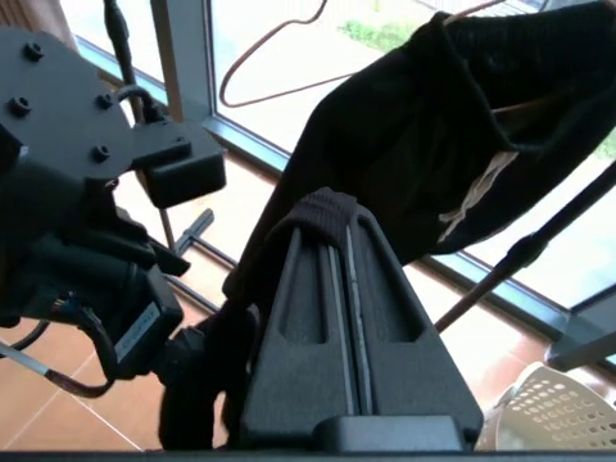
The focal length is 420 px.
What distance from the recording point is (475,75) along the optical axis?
1.293 ft

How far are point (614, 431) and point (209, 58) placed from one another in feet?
4.780

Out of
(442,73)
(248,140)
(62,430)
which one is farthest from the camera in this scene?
(248,140)

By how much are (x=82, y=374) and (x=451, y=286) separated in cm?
108.4

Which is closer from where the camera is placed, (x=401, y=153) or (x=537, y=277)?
(x=401, y=153)

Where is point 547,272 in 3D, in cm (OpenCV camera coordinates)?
(72.7, 12.7, 126.3)

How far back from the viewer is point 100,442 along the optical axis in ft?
3.309

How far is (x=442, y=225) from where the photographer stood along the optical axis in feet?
1.751

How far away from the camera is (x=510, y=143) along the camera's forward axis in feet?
1.324

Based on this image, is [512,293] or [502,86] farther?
[512,293]

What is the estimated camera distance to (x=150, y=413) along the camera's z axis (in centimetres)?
105.3

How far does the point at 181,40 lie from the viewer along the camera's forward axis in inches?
47.19

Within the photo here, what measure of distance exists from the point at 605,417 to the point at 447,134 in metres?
0.867

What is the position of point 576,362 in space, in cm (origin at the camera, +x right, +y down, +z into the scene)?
(73.6, 36.0, 113.4)

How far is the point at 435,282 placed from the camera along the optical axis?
4.287 ft

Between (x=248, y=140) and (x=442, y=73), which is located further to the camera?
(x=248, y=140)

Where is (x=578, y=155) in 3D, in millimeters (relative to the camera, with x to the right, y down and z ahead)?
(304, -84, 467)

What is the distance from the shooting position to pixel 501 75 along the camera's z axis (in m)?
0.397

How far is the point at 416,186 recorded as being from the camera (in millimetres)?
458

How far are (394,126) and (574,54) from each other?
17.2 cm

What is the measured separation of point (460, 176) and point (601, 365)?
1107 mm

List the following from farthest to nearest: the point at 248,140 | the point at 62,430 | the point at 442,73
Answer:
1. the point at 248,140
2. the point at 62,430
3. the point at 442,73

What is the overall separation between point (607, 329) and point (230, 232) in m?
1.065
